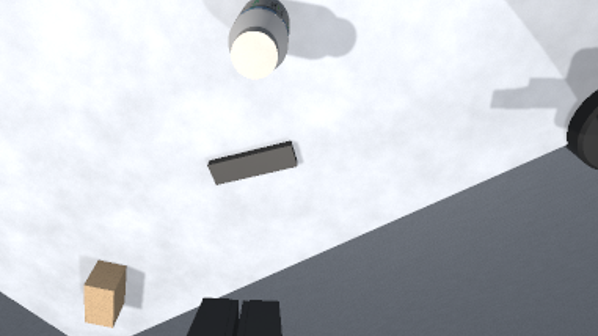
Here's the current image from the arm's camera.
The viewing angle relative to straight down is 31°.
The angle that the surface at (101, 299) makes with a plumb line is 90°.
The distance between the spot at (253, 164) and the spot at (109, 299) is 26 cm.
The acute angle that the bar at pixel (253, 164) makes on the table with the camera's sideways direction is 15°.
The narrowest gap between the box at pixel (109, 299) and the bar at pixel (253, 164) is 19 cm.
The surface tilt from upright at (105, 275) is 0°.
